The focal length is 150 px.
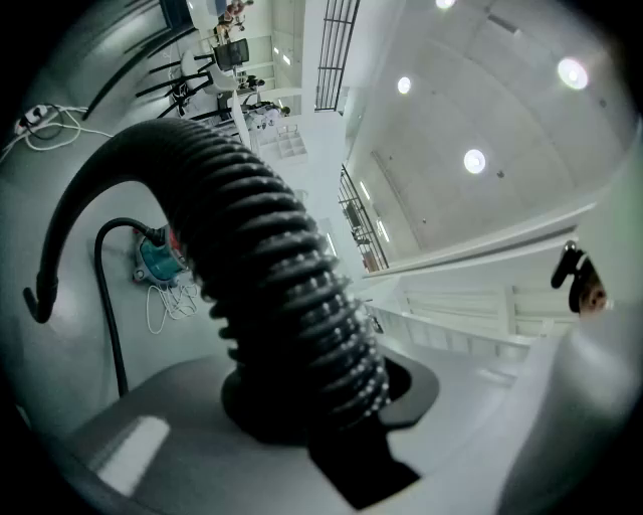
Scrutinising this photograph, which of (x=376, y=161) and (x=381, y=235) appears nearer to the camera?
(x=376, y=161)

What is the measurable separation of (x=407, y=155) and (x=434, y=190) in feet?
6.077

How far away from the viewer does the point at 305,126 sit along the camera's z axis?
3861 millimetres

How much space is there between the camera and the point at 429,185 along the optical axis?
15.327 ft

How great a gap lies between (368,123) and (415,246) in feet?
19.274

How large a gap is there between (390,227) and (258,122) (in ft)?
24.061

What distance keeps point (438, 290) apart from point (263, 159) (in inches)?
178.08

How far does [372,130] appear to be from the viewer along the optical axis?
5.426 m

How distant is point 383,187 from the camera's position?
7088mm

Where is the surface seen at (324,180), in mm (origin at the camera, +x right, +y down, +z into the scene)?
(-65, -1967, 3655)

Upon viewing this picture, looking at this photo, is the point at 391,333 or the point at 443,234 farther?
the point at 443,234

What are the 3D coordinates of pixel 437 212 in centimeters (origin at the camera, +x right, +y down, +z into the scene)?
(410.1, -163.4, 475.8)

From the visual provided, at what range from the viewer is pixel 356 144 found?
6.364 meters

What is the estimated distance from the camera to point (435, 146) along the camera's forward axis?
147.91 inches

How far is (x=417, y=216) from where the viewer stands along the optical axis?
5764 millimetres

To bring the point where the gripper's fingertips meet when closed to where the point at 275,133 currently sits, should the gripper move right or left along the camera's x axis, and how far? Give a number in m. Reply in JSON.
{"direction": "left", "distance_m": 1.435}

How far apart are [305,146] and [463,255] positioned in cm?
449.2

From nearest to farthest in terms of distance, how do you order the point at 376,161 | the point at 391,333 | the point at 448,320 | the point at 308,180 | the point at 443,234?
the point at 391,333
the point at 448,320
the point at 308,180
the point at 443,234
the point at 376,161

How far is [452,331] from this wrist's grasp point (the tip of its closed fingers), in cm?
96.6

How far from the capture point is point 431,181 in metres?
4.526

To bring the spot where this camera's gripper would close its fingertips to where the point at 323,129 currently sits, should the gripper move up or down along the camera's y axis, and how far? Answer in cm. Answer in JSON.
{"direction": "up", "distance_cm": 410.1}

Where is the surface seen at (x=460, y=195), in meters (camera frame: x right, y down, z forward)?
(4.258, -1.949, 3.682)

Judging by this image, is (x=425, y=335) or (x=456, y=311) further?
(x=456, y=311)

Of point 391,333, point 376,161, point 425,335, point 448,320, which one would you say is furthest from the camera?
point 376,161

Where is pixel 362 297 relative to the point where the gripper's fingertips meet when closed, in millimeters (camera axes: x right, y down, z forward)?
(533, 560, 2114)

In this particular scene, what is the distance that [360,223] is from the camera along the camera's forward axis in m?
5.540

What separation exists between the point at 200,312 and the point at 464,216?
20.981ft
